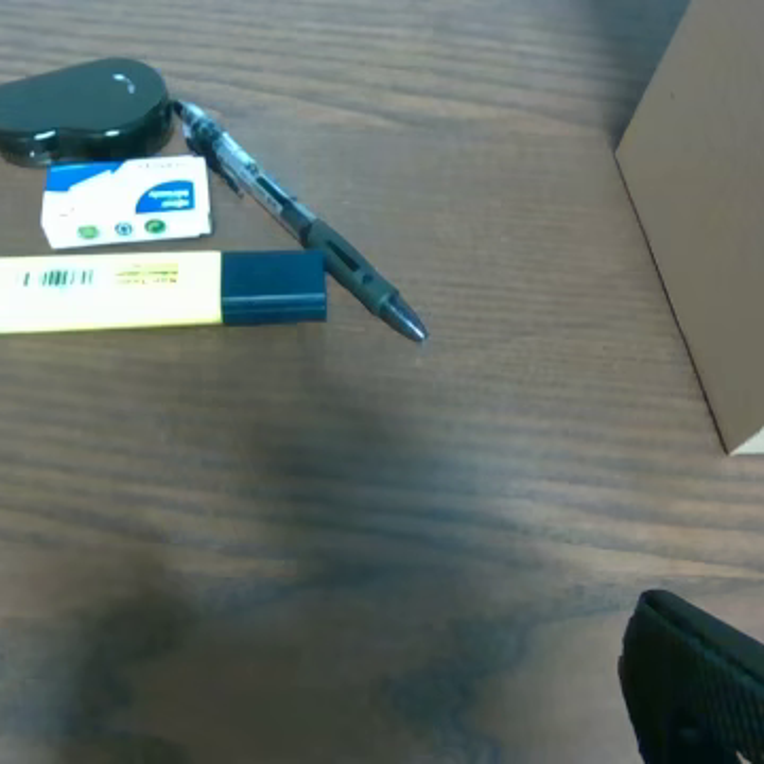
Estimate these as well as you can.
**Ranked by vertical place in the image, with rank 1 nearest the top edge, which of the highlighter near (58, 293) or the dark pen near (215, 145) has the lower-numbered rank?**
the dark pen

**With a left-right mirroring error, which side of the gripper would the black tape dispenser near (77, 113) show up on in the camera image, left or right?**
right

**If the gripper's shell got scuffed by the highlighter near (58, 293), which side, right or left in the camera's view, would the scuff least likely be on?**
right

